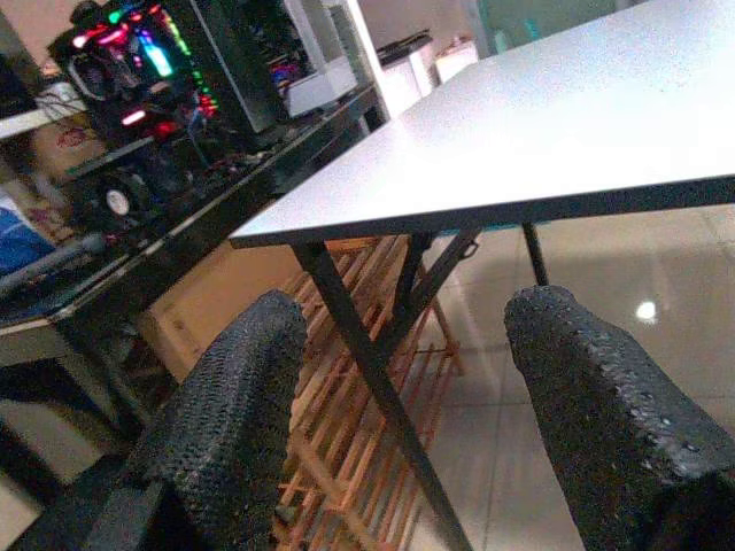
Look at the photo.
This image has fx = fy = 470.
Prompt: between pixel (472, 471) and the dark desk at (171, 248) which is further from camera
Response: pixel (472, 471)

Prompt: Hey, which is nearer the camera, pixel (590, 398) or pixel (446, 374)?
Response: pixel (590, 398)

Prompt: How much farther from the camera is pixel (348, 113) than pixel (15, 262)? Measure in centimetres. Number only.
Response: 23.8

Prompt: What depth does the camera see pixel (648, 361) at? Measure in centimetres. Number only.
Response: 6.9

Prompt: What distance is pixel (623, 335) from the camera at? Measure in centimetres. Number only.
Response: 7.5

